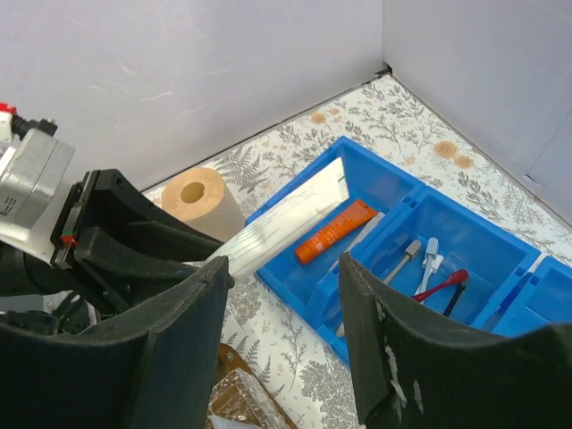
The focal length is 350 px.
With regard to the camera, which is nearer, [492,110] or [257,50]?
[492,110]

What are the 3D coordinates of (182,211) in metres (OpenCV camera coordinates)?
(-0.158, -0.011, 0.534)

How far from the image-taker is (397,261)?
0.529m

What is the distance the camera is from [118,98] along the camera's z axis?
614 millimetres

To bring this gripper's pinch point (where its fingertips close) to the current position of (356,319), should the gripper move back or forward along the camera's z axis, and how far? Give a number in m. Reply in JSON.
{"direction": "back", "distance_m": 0.041}

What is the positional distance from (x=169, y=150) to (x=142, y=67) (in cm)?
18.8

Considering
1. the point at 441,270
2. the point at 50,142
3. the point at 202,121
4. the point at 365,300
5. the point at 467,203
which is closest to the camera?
the point at 365,300

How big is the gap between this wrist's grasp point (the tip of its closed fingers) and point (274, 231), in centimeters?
11.1

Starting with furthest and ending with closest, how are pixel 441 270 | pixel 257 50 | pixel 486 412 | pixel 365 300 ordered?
pixel 257 50, pixel 441 270, pixel 365 300, pixel 486 412

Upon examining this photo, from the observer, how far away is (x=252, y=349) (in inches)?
20.15

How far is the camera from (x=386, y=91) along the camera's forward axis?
2.415 ft

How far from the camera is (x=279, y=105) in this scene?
2.546 ft

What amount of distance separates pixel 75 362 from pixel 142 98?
67.3cm

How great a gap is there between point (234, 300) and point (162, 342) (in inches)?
19.83

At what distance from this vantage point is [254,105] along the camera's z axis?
74.7 centimetres

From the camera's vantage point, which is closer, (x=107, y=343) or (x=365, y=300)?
(x=107, y=343)

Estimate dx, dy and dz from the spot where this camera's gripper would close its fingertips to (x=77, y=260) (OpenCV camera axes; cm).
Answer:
(-12.7, 0.7, 6.5)

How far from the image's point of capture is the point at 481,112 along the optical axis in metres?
0.592

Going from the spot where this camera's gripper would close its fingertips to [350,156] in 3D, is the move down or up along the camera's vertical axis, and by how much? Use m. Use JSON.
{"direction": "up", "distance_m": 0.115}

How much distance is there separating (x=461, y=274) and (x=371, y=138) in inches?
12.45

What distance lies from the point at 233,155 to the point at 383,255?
391 mm

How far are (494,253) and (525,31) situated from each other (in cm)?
29.6

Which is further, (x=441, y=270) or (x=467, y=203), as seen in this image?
(x=467, y=203)

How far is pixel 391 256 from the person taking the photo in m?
0.502

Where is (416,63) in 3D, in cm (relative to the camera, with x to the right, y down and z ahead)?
(25.7, -30.4, 68.6)

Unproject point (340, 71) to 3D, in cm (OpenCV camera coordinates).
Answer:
(12.1, -32.7, 77.6)

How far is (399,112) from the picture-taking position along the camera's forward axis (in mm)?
699
